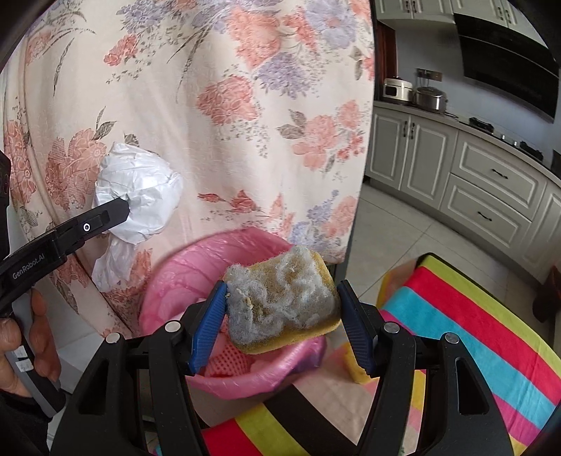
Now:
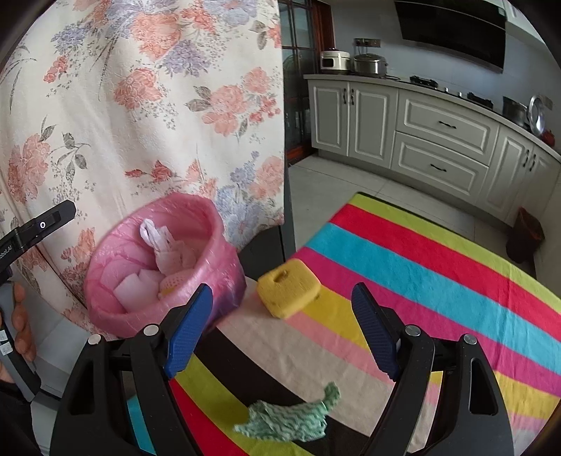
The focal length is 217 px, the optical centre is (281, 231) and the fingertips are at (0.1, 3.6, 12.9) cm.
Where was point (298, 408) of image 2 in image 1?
out of view
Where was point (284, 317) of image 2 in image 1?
[363, 383]
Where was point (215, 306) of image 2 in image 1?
[292, 361]
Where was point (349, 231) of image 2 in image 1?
[423, 298]
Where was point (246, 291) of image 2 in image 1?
[326, 351]
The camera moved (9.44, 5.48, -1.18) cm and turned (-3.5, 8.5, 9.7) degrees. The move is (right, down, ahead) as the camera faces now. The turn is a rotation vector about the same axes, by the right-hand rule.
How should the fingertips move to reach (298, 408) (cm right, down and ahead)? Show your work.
Same point in image 1: out of view, so can't triangulate
Depth by eye ~ 14.4 cm
Right of the camera ~ 1.5 cm
Down from the camera ~ 15.7 cm
Offset = (right, down, depth) - fingertips = (1.5, 15.7, 14.4) - (0.1, 3.6, 12.9) = (1.4, 12.1, 1.5) cm
Between the fingers? no
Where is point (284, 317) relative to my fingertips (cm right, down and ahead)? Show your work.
Same point in image 1: (363, 383)
Lens distortion: too large to triangulate
Depth by eye ~ 23.9 cm
Right of the camera ~ 0.4 cm
Down from the camera ~ 10.0 cm
Offset = (right, down, depth) - fingertips = (0.4, 10.0, 23.9) - (0.1, 3.6, 12.9) = (0.3, 6.4, 11.0) cm
Between the fingers? no
